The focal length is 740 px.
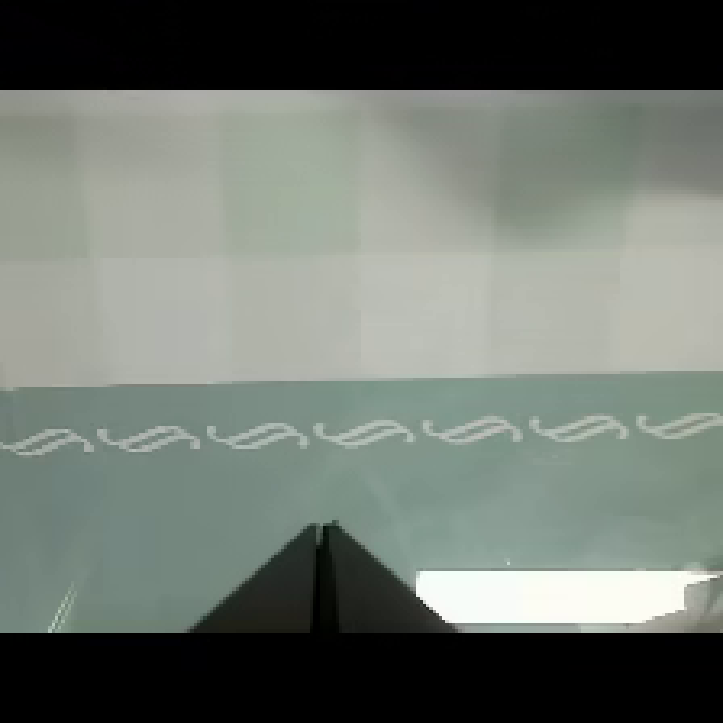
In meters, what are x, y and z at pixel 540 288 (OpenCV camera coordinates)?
(0.074, -0.037, 0.240)

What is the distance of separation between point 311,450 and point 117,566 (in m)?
0.087

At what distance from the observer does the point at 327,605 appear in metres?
0.178

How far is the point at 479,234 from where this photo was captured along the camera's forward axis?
23.3 centimetres

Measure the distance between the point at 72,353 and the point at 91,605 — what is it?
0.102 meters

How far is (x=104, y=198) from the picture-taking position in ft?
0.741

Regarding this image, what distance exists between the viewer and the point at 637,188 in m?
0.228

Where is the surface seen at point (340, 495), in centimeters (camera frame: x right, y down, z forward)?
(1.0, 3.4, 26.8)

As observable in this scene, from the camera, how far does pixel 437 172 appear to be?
22.5 centimetres

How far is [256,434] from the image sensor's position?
0.259 m

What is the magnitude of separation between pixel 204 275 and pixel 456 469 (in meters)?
0.111

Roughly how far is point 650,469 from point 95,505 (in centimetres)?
20.1

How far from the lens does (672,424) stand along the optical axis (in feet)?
0.851

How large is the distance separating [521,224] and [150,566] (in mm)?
179

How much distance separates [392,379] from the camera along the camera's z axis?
0.825 ft

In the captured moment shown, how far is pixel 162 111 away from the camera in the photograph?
216mm

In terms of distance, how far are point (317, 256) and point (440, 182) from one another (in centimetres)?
4.4

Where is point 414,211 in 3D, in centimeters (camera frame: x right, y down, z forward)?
(3.1, -5.9, 23.0)
